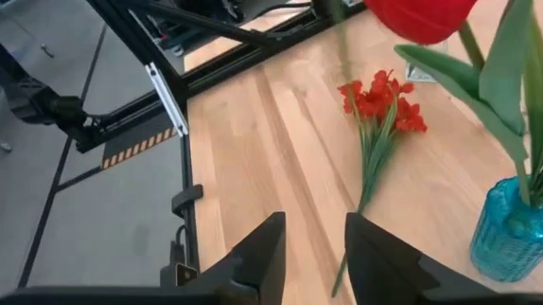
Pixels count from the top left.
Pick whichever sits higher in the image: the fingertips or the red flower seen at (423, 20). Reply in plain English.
The red flower seen at (423, 20) is higher in the image.
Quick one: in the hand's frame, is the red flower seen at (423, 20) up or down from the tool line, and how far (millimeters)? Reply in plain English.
The up/down offset of the red flower seen at (423, 20) from the tool axis, in the end effector's frame, is 68 mm up.
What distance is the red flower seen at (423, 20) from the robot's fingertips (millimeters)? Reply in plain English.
The red flower seen at (423, 20) is 84 mm away.
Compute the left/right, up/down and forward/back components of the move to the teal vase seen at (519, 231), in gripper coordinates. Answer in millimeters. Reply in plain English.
Measured from the fingertips in the gripper frame, the teal vase seen at (519, 231) lies 153 mm right, 61 mm down and 92 mm forward.
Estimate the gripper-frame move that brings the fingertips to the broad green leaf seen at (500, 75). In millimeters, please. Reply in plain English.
Travel 79 mm right, 48 mm up and 40 mm forward.
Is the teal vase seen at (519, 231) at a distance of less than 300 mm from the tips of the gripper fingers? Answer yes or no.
yes
